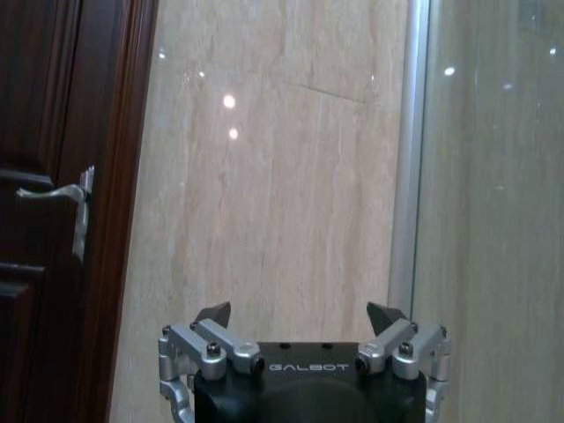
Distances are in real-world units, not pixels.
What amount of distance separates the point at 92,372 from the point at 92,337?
43 mm

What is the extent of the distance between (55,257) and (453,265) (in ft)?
2.546

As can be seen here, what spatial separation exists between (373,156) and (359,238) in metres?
0.124

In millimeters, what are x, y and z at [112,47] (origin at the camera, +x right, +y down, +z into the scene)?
(-363, -271, 592)

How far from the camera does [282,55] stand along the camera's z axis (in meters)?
0.540

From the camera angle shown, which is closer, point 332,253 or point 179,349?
point 179,349

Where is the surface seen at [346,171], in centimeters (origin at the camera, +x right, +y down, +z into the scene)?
(11.9, -6.8, 55.0)

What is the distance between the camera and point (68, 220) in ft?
1.864

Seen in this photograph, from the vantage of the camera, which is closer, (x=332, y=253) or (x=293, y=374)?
(x=293, y=374)

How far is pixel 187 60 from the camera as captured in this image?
51.7 cm

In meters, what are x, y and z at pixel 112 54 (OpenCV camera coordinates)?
(-0.363, -0.259, 0.592)

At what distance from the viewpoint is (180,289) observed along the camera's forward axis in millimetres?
503

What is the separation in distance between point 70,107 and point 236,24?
0.367 meters

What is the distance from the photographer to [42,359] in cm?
55.4

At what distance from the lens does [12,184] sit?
1.832ft

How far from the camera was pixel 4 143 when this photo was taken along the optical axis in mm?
558

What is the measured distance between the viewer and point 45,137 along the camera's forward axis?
0.568m

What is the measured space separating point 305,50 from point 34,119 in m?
0.551

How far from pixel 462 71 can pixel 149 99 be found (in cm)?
57.7

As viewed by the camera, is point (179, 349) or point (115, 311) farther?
point (115, 311)

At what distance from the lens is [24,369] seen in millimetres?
549
